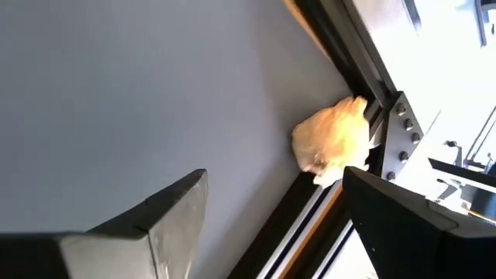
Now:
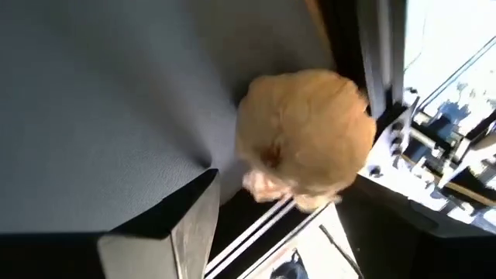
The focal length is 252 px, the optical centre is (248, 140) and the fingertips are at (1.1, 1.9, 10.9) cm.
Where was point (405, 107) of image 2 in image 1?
[400, 91]
